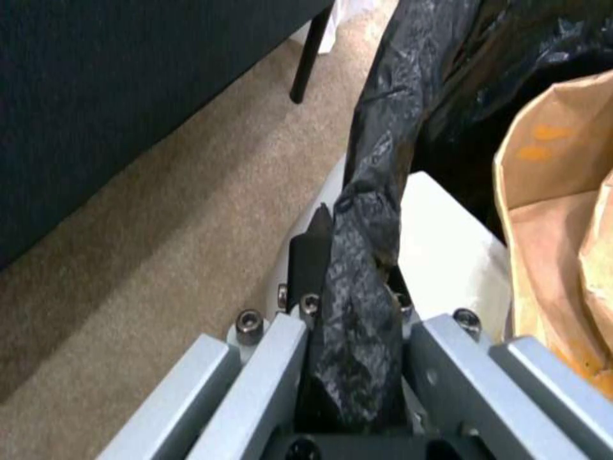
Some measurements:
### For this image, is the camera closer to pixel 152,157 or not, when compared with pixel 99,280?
No.

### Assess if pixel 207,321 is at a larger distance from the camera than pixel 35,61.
Yes.

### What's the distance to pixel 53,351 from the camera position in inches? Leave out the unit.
13.5

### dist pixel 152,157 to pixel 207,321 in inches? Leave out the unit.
7.8

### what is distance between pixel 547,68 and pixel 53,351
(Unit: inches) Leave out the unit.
18.7

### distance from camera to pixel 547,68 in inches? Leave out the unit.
6.4

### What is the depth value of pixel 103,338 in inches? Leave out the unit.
14.2

